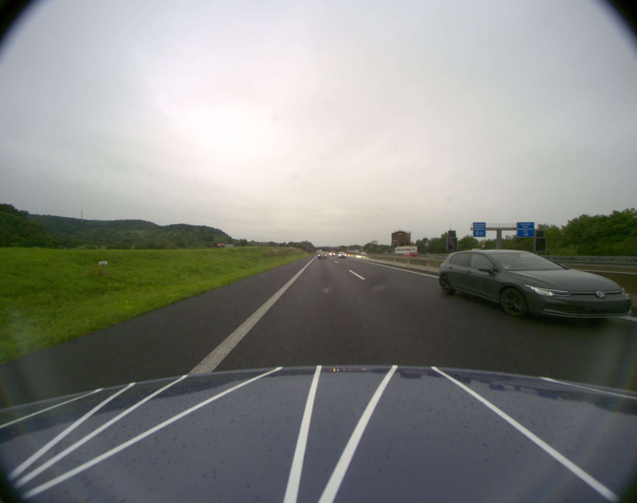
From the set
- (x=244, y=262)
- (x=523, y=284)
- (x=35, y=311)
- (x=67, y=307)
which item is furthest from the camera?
(x=244, y=262)

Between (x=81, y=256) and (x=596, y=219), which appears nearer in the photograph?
(x=81, y=256)

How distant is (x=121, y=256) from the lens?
1616 centimetres

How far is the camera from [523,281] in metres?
5.34

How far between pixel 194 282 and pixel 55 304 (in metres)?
6.39

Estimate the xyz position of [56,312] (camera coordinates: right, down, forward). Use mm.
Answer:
(-8064, 1771, 6843)

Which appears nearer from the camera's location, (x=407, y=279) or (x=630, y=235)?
(x=407, y=279)

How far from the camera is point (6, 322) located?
19.1 feet

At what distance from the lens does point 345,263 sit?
95.5ft

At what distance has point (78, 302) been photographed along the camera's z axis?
7.77 meters

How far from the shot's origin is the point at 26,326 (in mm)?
5747

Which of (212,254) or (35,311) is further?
(212,254)

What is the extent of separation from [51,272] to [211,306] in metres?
8.47

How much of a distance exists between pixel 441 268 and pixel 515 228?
203 feet

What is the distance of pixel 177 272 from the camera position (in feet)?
46.9

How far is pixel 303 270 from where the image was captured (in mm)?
19762

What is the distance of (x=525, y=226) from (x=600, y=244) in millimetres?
15273

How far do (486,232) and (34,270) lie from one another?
66.9m

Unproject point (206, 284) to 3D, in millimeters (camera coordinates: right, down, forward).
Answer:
(-6197, 1682, 12260)

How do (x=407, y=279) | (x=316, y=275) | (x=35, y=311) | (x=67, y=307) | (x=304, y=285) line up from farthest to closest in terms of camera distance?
(x=316, y=275)
(x=407, y=279)
(x=304, y=285)
(x=67, y=307)
(x=35, y=311)

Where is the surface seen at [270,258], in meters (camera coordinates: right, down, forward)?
(-8.85, 0.70, 40.20)

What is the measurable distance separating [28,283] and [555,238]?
99.1 metres

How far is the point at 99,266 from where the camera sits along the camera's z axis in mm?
12331
